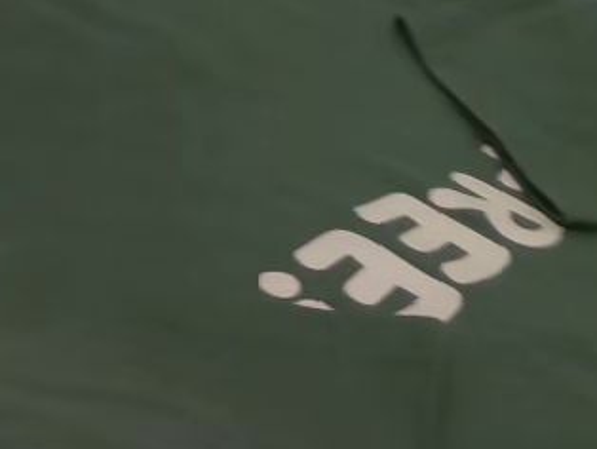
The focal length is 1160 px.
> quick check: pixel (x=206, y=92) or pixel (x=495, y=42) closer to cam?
pixel (x=206, y=92)
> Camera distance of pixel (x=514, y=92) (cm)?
54.6 centimeters
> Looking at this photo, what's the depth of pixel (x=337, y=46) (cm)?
54.8 centimeters
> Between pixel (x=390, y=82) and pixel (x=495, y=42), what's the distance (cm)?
8.0 centimeters
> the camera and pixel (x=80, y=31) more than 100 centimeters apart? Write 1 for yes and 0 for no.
0
